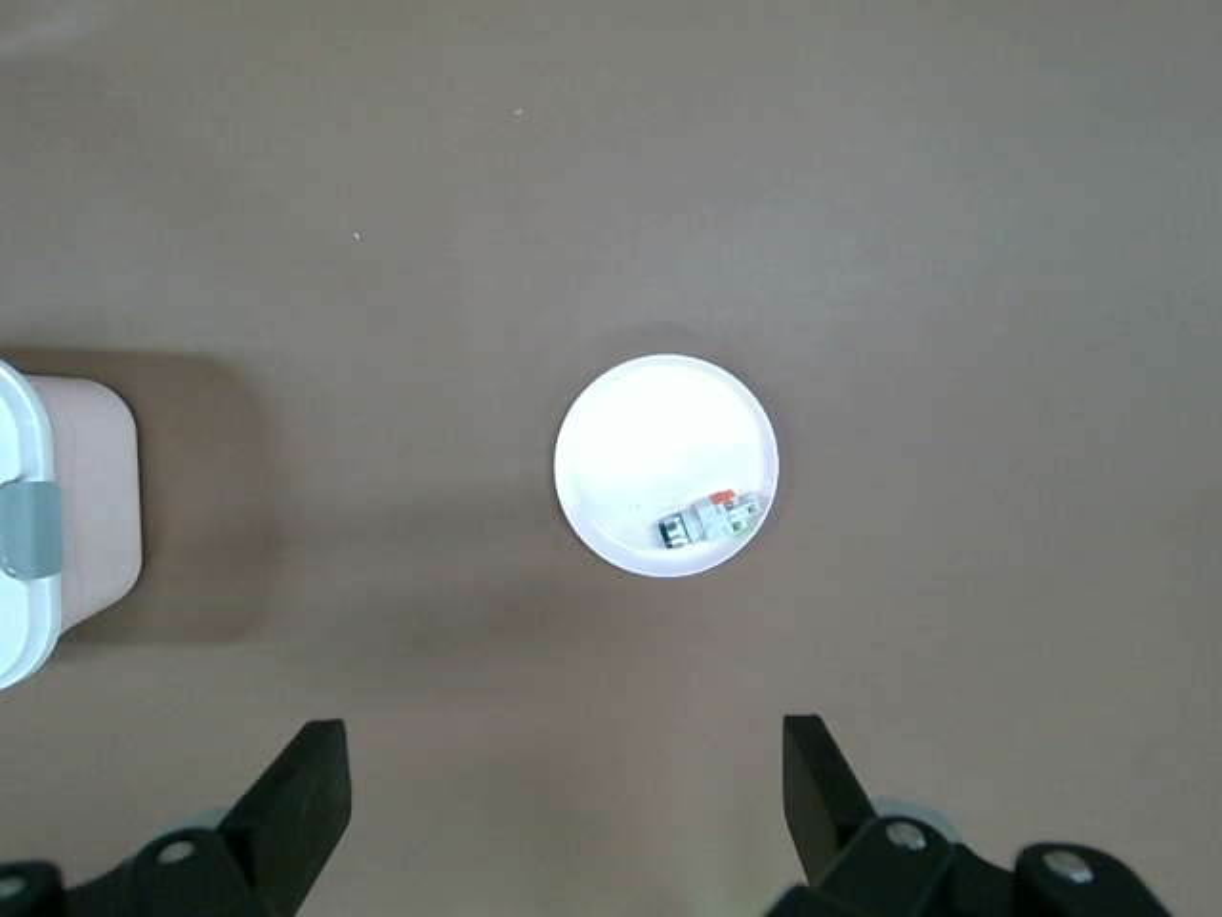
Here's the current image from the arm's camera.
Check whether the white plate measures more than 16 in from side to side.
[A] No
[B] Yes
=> [A] No
